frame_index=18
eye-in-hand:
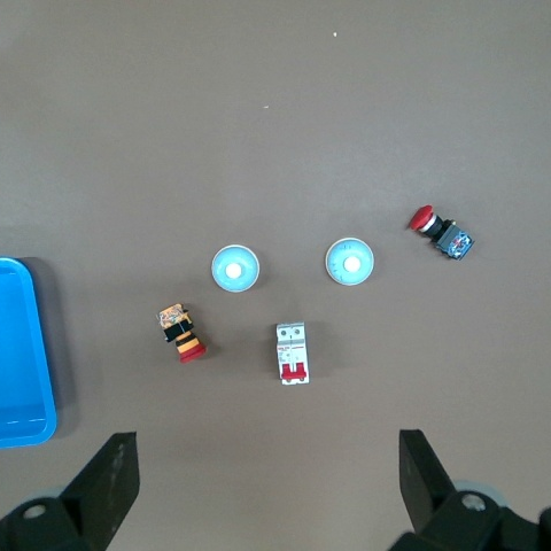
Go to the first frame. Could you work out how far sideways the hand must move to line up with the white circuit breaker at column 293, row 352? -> Right 9 millimeters.
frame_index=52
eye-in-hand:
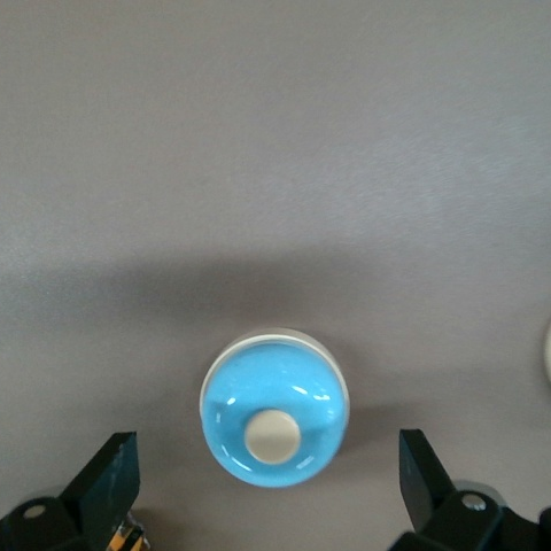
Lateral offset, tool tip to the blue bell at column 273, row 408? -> Right 2 millimeters.
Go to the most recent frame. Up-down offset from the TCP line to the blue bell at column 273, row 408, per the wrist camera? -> Up 12 millimeters.
